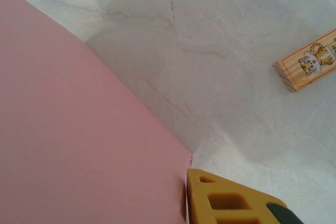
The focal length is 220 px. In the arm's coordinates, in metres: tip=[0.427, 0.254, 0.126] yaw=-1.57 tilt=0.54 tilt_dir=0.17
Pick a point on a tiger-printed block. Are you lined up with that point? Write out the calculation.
Tiger-printed block: at (314, 57)
Where the gripper would land: (187, 145)
Gap right in the image ≈ 0.103 m
Gap up in the image ≈ 0.072 m
Image right, in the arm's axes = (cos(yaw), sin(yaw)) = (cos(-1.57), sin(-1.57)) = (0.001, -1.000)
Image up, in the arm's axes = (-sin(yaw), cos(yaw)) = (1.000, 0.001)
Move = gap right * image right + gap up * image up = 0.103 * (0.001, -1.000) + 0.072 * (1.000, 0.001) = (0.072, -0.103) m
New position = tip + move = (0.427, 0.254) + (0.072, -0.103) = (0.499, 0.151) m
Distance to move = sqrt(0.072^2 + (-0.103)^2) = 0.126 m
Lined up (within 0.02 m)? 0.126 >= 0.02, so no
